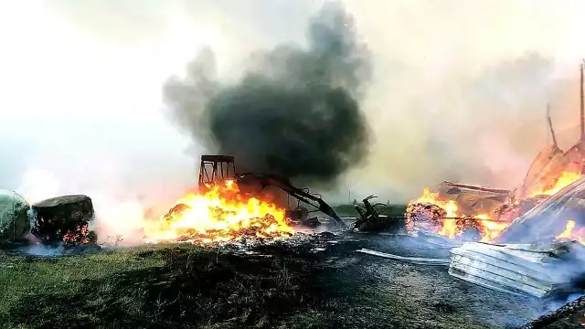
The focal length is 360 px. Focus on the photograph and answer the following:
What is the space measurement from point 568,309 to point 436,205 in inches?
579

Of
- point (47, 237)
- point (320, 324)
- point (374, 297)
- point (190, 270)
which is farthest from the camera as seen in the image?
point (47, 237)

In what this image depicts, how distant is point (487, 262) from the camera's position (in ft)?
37.6

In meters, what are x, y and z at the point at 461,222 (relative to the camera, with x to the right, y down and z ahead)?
(9.60, 3.30, 20.61)

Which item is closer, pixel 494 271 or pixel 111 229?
pixel 494 271

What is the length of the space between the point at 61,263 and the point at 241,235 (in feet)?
32.9

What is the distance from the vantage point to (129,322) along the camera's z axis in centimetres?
778

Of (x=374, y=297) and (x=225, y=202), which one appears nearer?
(x=374, y=297)

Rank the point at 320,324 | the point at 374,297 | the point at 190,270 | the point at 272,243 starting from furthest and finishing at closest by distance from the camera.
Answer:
the point at 272,243
the point at 190,270
the point at 374,297
the point at 320,324

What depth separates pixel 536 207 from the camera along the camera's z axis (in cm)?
1401

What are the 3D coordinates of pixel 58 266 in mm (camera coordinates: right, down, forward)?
(-7779, 3395, 12062)

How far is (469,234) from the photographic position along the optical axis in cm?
2016

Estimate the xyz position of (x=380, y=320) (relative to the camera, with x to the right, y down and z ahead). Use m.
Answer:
(2.01, 3.55, 8.24)

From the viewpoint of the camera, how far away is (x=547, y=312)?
8953 millimetres

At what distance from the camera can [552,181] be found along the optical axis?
19109 mm

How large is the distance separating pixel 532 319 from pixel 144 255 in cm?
1287

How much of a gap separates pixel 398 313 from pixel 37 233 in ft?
50.0

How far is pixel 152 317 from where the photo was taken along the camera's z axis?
26.8 feet

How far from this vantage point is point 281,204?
3406 centimetres

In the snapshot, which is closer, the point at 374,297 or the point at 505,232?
the point at 374,297

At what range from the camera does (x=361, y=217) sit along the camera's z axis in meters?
25.6

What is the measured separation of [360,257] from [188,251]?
738cm

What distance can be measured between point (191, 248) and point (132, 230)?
22.2 feet
